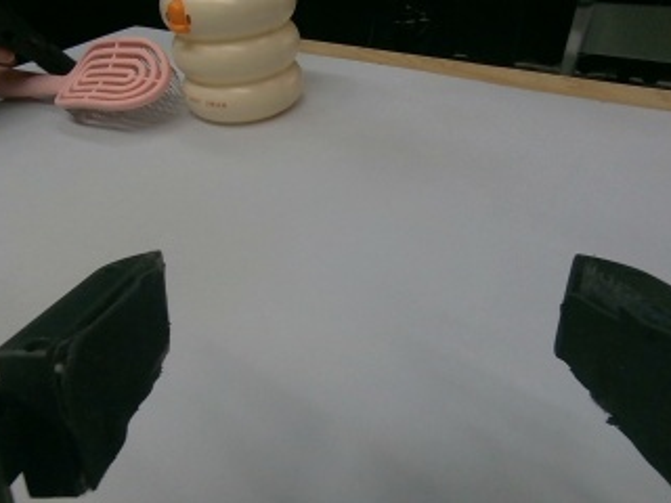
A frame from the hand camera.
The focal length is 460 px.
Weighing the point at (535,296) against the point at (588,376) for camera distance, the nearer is the point at (588,376).
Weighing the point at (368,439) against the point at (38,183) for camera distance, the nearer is the point at (368,439).
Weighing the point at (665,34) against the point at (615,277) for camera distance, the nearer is the point at (615,277).
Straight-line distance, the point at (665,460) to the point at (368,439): 10.9 cm.
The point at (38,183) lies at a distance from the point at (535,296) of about 32.7 cm.
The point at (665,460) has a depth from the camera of 6.8 cm.
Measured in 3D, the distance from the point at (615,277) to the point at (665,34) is 172.0 cm.
